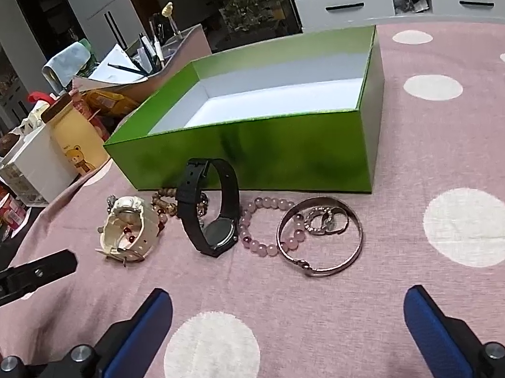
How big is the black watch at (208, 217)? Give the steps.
Real size ≈ 7.3 cm
Edge pixels: (208, 158), (208, 255)
Apparent size = 255 - 158 = 97 px
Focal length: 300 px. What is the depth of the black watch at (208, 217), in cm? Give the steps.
Distance from the camera = focal length × real size / apparent size = 300 × 7.3 / 97 = 22.6 cm
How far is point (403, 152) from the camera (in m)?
0.245
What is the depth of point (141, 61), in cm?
49.4
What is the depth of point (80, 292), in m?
0.244
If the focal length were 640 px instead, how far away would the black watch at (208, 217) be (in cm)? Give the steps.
Distance from the camera = focal length × real size / apparent size = 640 × 7.3 / 97 = 48.2 cm
